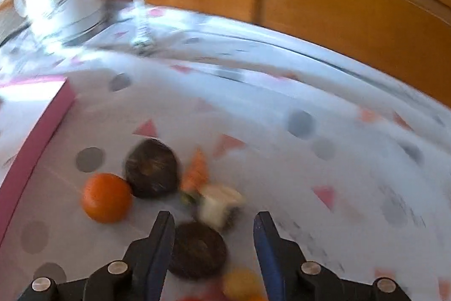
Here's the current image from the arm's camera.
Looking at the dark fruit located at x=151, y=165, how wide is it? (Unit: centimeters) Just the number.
4.3
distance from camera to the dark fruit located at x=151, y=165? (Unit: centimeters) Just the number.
19.7
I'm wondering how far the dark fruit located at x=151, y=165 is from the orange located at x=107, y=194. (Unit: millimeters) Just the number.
41
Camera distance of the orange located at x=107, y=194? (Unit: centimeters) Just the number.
17.6
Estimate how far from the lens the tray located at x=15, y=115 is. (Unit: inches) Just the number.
10.6
